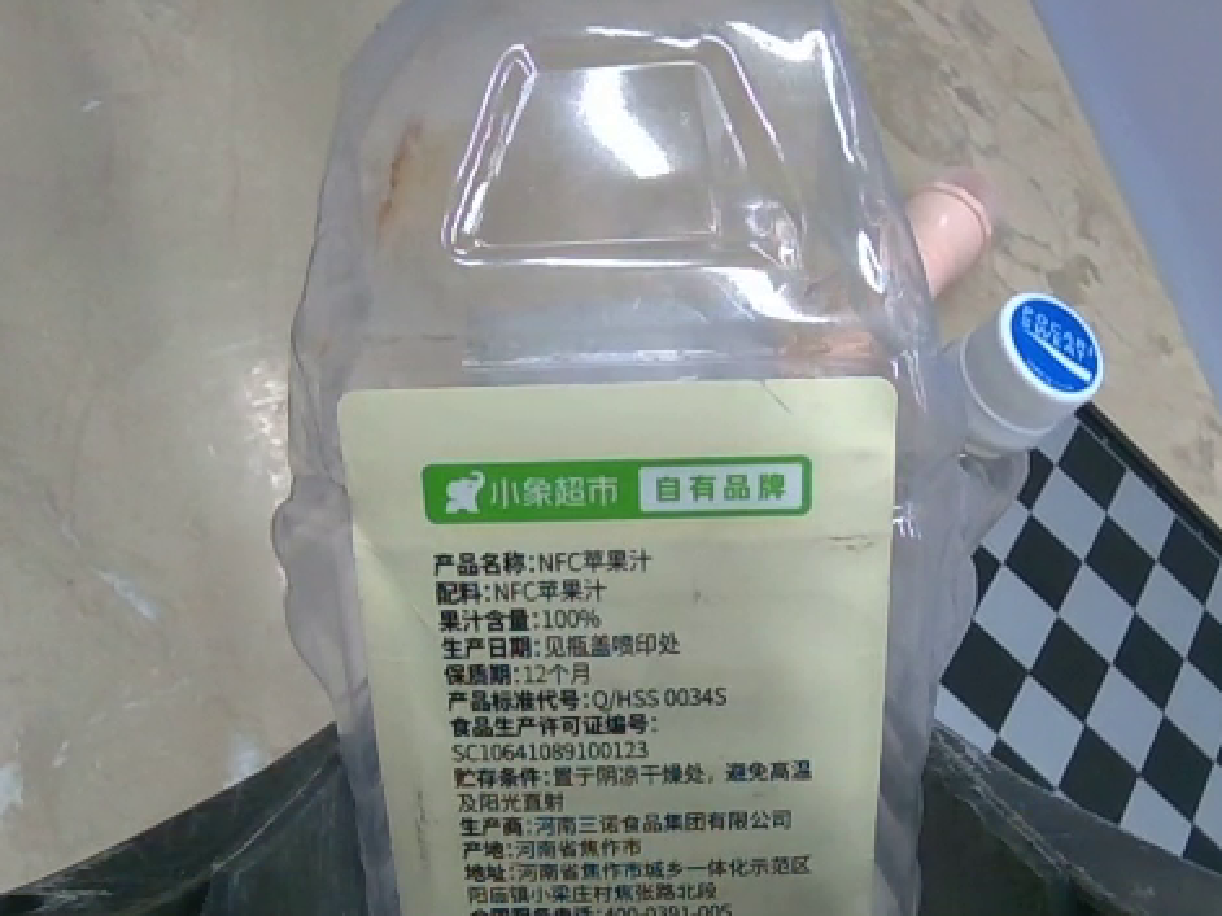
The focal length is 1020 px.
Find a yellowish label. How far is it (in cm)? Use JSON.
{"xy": [623, 582], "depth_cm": 9.5}
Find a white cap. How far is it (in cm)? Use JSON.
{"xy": [1033, 367], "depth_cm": 22.6}
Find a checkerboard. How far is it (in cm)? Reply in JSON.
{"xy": [1132, 670], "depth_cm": 47.4}
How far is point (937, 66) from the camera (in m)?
0.590
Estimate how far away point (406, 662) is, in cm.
9.6
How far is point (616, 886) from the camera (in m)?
0.104
